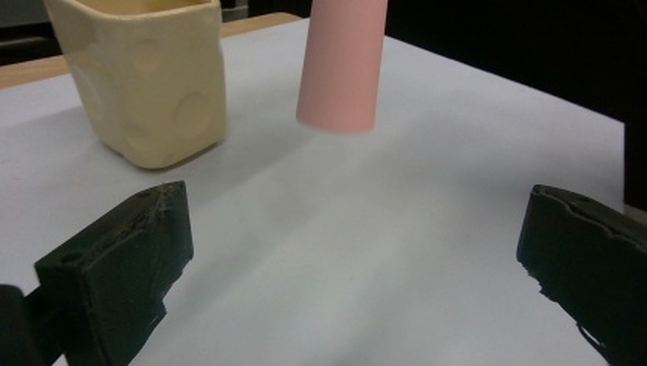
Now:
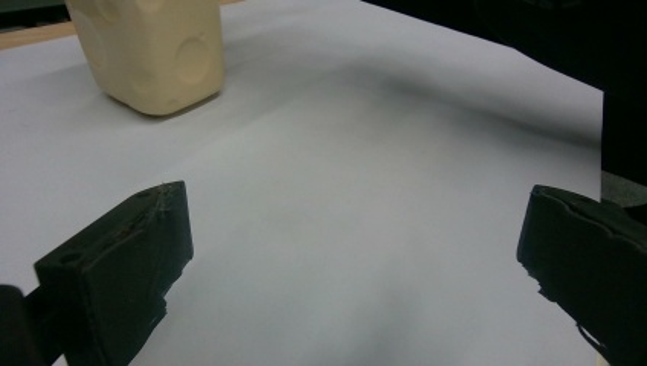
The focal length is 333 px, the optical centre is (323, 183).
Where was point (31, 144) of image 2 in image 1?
[18, 201]
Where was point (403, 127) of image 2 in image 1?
[411, 183]
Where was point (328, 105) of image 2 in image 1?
[334, 157]
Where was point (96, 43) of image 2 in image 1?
[93, 96]
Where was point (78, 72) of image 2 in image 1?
[78, 114]
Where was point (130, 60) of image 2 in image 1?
[126, 117]
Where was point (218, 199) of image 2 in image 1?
[210, 272]
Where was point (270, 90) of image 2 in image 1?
[274, 138]
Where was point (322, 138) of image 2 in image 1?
[325, 196]
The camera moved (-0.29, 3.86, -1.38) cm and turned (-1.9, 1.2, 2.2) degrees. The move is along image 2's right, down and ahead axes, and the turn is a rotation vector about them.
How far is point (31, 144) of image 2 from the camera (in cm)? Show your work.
Same point in image 1: (18, 201)
Lens distortion: small
Corrected for the turn = (18, 201) rotated by (1.9, -1.2, -2.2) degrees = (6, 202)
Shift in y = 202 - 144 = 58 px
Pixels from centre = 202 - 183 = 19 px
Depth = (focal length × move down - pixels from centre × move ahead) / shift = (333 × 3.86 - 19 × (-1.38)) / 58 = (1285.38 - (-26.22)) / 58 = 1311.6 / 58 = 22.6 cm
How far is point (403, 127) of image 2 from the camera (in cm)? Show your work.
Same point in image 1: (411, 183)
Lens distortion: small
Corrected for the turn = (411, 183) rotated by (1.9, -1.2, -2.2) degrees = (403, 169)
Shift in y = 169 - 127 = 42 px
Pixels from centre = 169 - 183 = -14 px
Depth = (focal length × move down - pixels from centre × move ahead) / shift = (333 × 3.86 - (-14) × (-1.38)) / 42 = (1285.38 - 19.32) / 42 = 1266.06 / 42 = 30.1 cm
